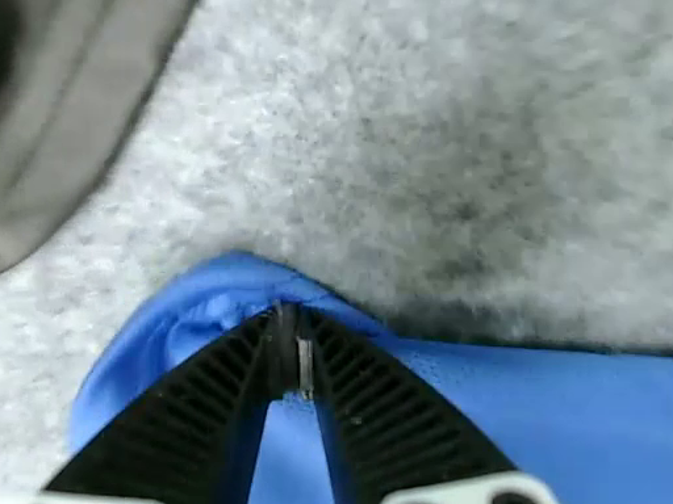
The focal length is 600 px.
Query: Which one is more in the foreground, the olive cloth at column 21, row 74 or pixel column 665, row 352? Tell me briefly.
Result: That would be the olive cloth at column 21, row 74.
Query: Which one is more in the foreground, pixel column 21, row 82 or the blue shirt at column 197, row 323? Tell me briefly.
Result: That would be pixel column 21, row 82.
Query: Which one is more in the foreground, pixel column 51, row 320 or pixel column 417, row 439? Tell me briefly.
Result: That would be pixel column 417, row 439.
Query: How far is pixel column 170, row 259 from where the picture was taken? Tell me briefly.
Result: Pixel column 170, row 259 sits about 13.1 cm away.
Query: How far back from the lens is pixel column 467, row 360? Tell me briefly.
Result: 13.3 cm or so.
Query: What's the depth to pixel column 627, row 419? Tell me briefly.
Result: I'd estimate 13.4 cm.
